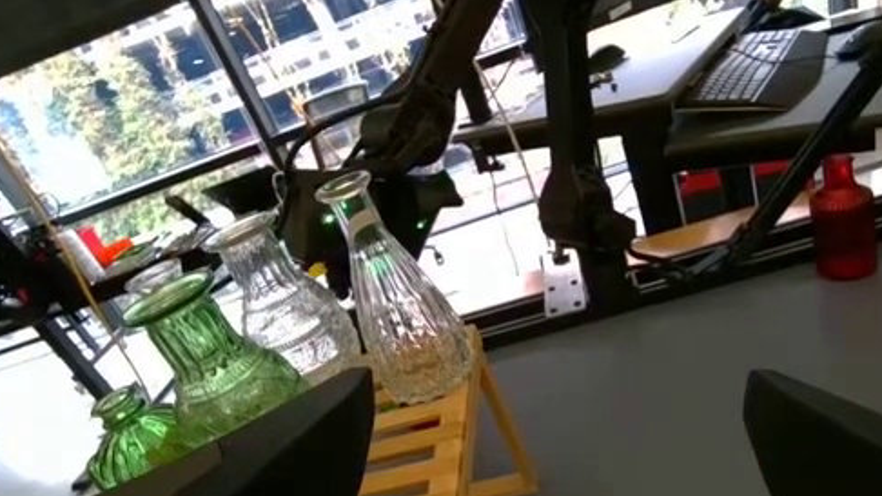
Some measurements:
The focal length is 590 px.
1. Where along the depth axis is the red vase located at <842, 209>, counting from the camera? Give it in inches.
23.2 inches.
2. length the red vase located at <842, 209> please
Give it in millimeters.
126 millimeters.
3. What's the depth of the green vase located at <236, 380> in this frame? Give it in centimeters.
31.4 centimeters.
